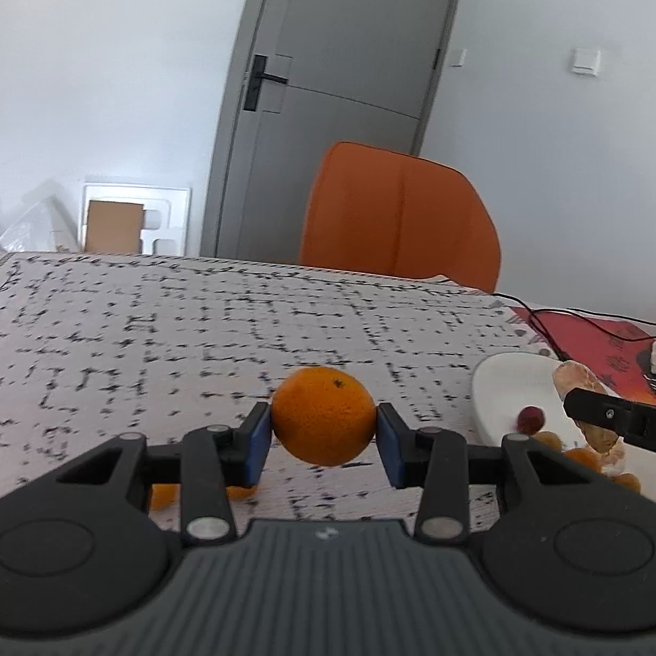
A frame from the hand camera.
Q1. From the camera's view, to reach the whole orange at (322,410), which way must the white plate at (512,381) travel horizontally?
A1. left

Q2. From the camera's view, to reach the small red fruit at (530,419), which way must the whole orange at (322,410) travel horizontally?
A2. right

Q3. If the gripper fingers can only open to 1.6 cm, is the whole orange at (322,410) narrow enough to fit between them? True or false?
A3. false

